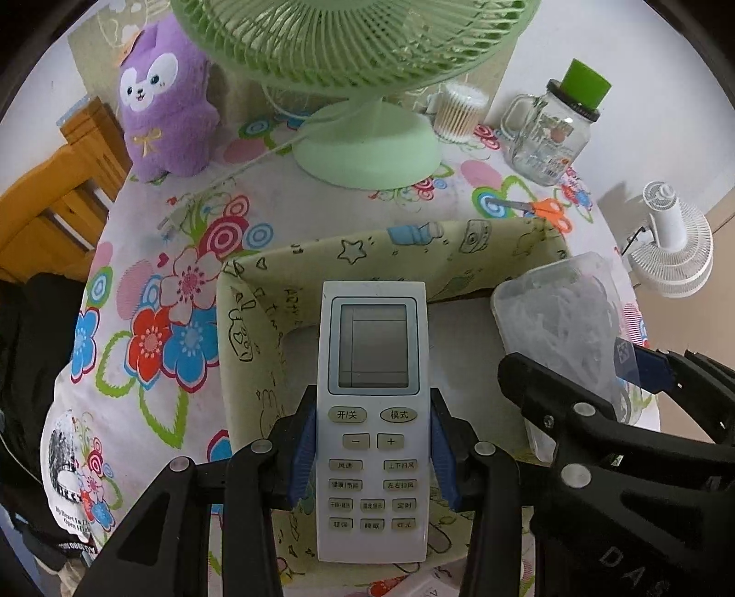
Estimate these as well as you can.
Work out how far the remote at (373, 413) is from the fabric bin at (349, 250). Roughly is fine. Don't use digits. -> Seven centimetres
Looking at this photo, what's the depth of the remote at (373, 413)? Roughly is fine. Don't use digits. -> Ten centimetres
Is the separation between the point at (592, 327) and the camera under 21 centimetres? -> Yes
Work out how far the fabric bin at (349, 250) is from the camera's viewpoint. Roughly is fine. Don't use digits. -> Thirteen centimetres
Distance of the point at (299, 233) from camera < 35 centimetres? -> Yes
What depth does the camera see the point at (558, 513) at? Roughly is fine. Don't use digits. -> Four centimetres
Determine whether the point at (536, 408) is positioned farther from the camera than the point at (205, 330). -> No
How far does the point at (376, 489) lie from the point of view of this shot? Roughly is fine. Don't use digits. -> Nine centimetres
